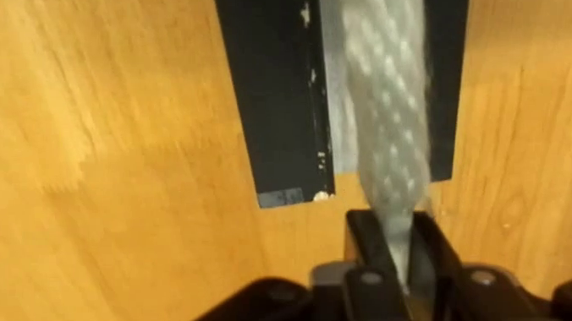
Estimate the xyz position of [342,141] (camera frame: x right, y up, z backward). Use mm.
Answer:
(18, 6, -198)

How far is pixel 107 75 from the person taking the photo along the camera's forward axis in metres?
0.25

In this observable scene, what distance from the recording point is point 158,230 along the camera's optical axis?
309 millimetres

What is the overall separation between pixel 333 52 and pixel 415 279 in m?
0.07

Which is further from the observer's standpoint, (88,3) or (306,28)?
(88,3)

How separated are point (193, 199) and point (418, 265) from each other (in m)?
0.16

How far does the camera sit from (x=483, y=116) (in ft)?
0.89

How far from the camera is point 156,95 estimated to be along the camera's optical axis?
254mm

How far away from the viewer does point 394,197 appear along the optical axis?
159mm

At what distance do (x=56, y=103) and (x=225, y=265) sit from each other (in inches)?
5.00

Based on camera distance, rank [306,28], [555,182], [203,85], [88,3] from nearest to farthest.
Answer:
1. [306,28]
2. [88,3]
3. [203,85]
4. [555,182]

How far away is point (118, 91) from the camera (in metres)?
0.25

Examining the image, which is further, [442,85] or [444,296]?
[442,85]

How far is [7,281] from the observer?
329 mm

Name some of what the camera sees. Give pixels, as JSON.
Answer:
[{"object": "rope", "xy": [385, 49]}]

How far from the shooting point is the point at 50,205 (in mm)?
293

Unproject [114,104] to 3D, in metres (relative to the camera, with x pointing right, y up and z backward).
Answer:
(-0.070, 0.023, -0.256)

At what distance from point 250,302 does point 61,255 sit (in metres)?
0.23
